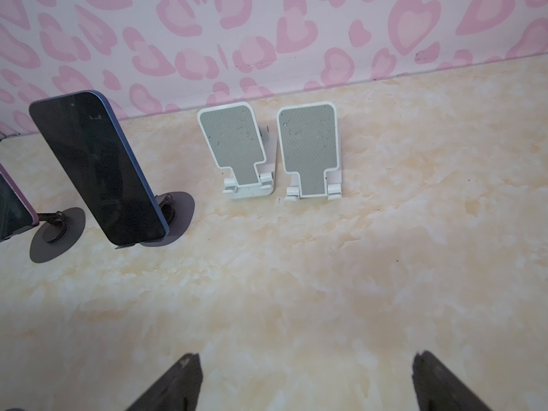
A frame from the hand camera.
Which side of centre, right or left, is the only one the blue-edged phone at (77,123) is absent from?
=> right
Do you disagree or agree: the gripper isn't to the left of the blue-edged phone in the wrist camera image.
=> agree
